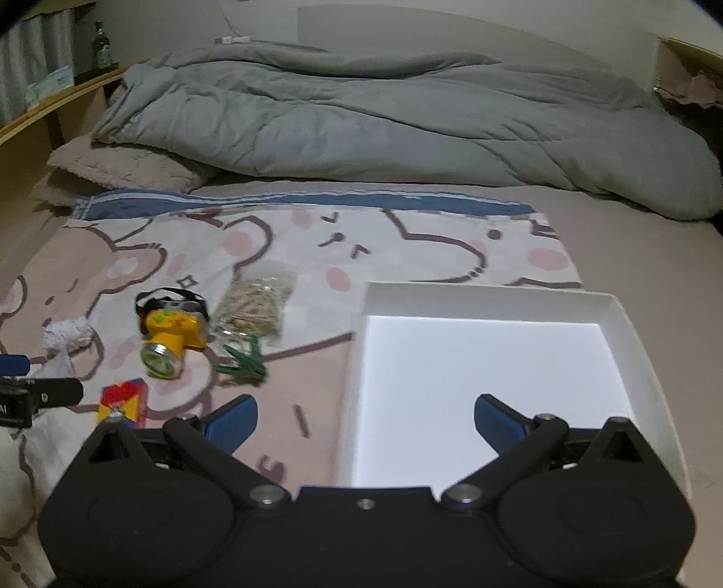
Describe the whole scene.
A patterned cloth is spread on a bed, with a grey duvet bunched up at the back. On the left of the cloth are a yellow headlamp, a clear bag of pale material, a green clip, a colourful packet and a white bundle, and on the right is a shallow white tray. Dark gripper parts with blue pads show along the bottom and left edges.
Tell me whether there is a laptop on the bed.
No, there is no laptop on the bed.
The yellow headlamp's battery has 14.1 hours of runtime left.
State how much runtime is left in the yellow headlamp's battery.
The yellow headlamp's battery has 14.1 hours of runtime left.
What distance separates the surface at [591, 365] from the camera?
Depth: 330 mm.
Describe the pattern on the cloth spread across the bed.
It has cartoon animal faces outlined in brown, with pink round cheeks on a pale background.
